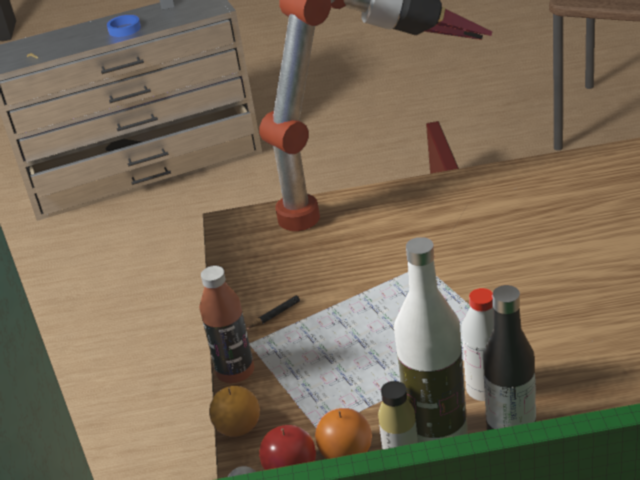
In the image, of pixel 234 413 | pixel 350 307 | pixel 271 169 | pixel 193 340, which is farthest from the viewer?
pixel 271 169

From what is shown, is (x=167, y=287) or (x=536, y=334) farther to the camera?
(x=167, y=287)

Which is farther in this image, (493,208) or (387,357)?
(493,208)

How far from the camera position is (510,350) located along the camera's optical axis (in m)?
1.242

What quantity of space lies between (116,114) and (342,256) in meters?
1.652

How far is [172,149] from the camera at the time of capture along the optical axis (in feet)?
10.654

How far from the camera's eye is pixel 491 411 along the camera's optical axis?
1303mm

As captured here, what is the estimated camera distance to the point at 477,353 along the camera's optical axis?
1366 mm

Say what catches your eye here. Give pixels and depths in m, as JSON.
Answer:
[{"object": "bottle", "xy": [225, 328], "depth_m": 1.444}]

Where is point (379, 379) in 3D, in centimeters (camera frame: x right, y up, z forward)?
(8.0, -18.7, 146.9)

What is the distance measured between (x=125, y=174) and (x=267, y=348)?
1.851 meters

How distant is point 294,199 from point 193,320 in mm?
1126

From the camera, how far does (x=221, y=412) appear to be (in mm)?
1384

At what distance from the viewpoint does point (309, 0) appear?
5.226 feet

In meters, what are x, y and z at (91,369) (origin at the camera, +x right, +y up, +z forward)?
(-0.564, -0.319, 2.701)

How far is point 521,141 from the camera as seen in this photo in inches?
129.78

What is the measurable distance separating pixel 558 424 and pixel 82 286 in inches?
91.92

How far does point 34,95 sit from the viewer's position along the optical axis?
3.065 meters
